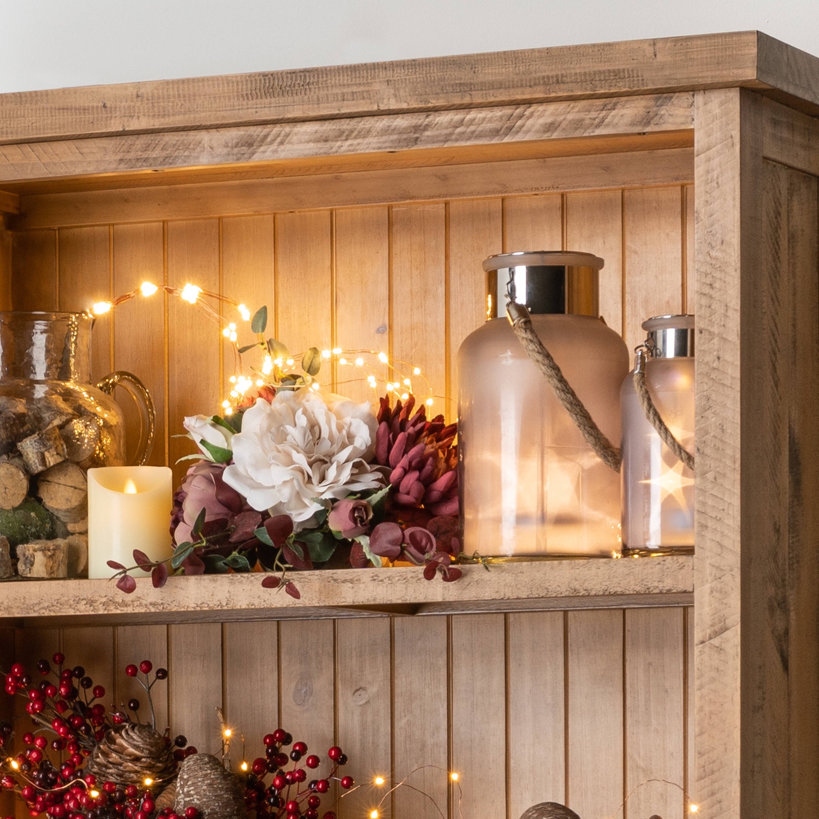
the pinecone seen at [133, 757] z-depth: 1.69 m
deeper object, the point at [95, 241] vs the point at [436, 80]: the point at [95, 241]
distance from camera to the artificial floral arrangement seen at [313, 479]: 1.56 m
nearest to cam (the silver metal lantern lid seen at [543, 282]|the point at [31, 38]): the silver metal lantern lid seen at [543, 282]
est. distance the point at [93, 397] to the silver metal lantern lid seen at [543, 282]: 0.47 m
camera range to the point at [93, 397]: 1.69 m
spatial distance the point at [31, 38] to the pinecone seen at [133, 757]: 0.81 m
